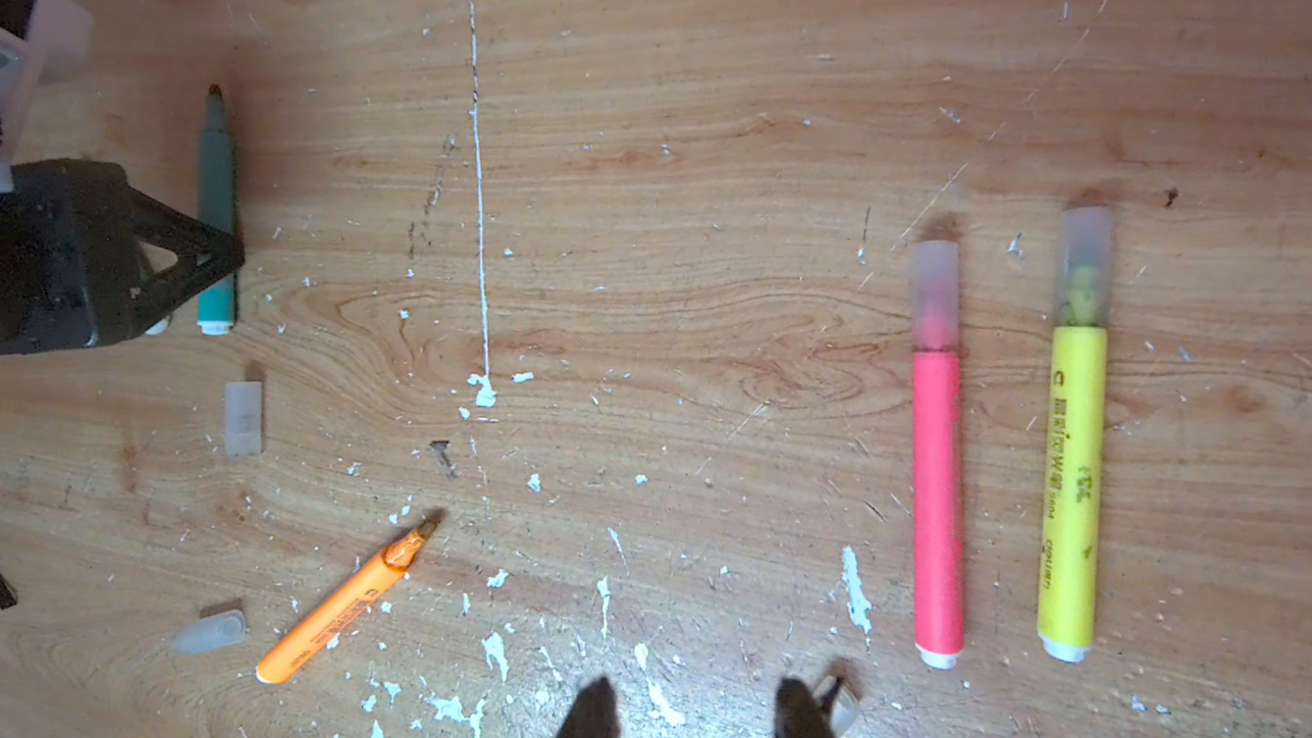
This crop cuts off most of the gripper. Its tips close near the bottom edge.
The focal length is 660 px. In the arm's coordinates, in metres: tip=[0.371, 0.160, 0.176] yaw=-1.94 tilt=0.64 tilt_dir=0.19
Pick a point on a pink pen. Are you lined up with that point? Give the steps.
Pink pen: pixel (937, 504)
Where the gripper would land if lowered vertically: (842, 512)
Error right in the picture ≈ 0.033 m
Error up in the picture ≈ 0.006 m
Picture right, in the arm's axes = (cos(yaw), sin(yaw)) = (cos(-1.94), sin(-1.94)) = (-0.361, -0.933)
Picture up, in the arm's axes = (-sin(yaw), cos(yaw)) = (0.933, -0.361)
Move = error right * picture right + error up * picture up = 0.033 * (-0.361, -0.933) + 0.006 * (0.933, -0.361) = (-0.006, -0.033) m
New position = tip + move = (0.371, 0.160) + (-0.006, -0.033) = (0.365, 0.127) m
Distance to move = sqrt((-0.006)^2 + (-0.033)^2) = 0.034 m
Lined up (within 0.02 m)? 0.034 >= 0.02, so no
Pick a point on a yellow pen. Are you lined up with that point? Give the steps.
Yellow pen: pixel (1073, 485)
Where the gripper would land if lowered vertically: (842, 512)
Error right in the picture ≈ 0.074 m
Error up in the picture ≈ 0.015 m
Picture right, in the arm's axes = (cos(yaw), sin(yaw)) = (cos(-1.94), sin(-1.94)) = (-0.361, -0.933)
Picture up, in the arm's axes = (-sin(yaw), cos(yaw)) = (0.933, -0.361)
Move = error right * picture right + error up * picture up = 0.074 * (-0.361, -0.933) + 0.015 * (0.933, -0.361) = (-0.013, -0.074) m
New position = tip + move = (0.371, 0.160) + (-0.013, -0.074) = (0.358, 0.086) m
Distance to move = sqrt((-0.013)^2 + (-0.074)^2) = 0.075 m
Lined up (within 0.02 m)? 0.075 >= 0.02, so no
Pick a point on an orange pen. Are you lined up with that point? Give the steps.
Orange pen: pixel (341, 601)
Where the gripper would land if lowered vertically: (842, 512)
Error right in the picture ≈ -0.224 m
Error up in the picture ≈ -0.048 m
Picture right, in the arm's axes = (cos(yaw), sin(yaw)) = (cos(-1.94), sin(-1.94)) = (-0.361, -0.933)
Picture up, in the arm's axes = (-sin(yaw), cos(yaw)) = (0.933, -0.361)
Move = error right * picture right + error up * picture up = -0.224 * (-0.361, -0.933) + (-0.048) * (0.933, -0.361) = (0.036, 0.226) m
New position = tip + move = (0.371, 0.160) + (0.036, 0.226) = (0.407, 0.386) m
Distance to move = sqrt(0.036^2 + 0.226^2) = 0.229 m
Lined up (within 0.02 m)? 0.229 >= 0.02, so no
